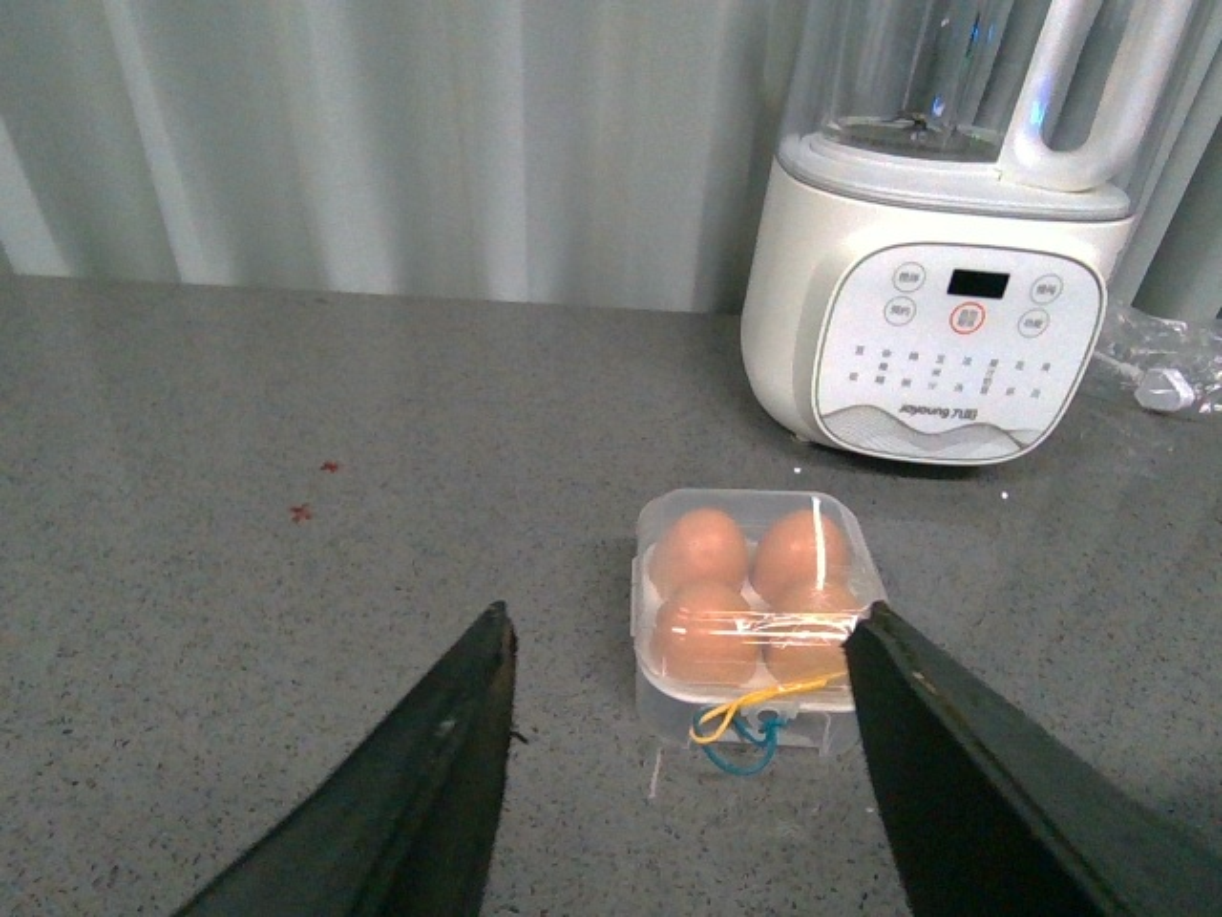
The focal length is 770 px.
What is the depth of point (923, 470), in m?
0.50
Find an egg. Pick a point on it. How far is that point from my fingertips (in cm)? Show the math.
Where the fingertips would meet: pixel (677, 630), depth ~ 10.2 cm
Egg: pixel (701, 639), depth ~ 27.7 cm
Forward = object depth - fingertip depth = 27.7 - 10.2 = 17.5 cm
Right of the fingertips ~ 2.4 cm
Down from the fingertips ~ 4.0 cm
Distance = sqrt(forward**2 + right**2 + down**2) = sqrt(17.5**2 + 2.4**2 + 4.0**2) = 18.1 cm
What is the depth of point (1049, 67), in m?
0.42
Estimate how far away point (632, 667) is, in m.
0.34
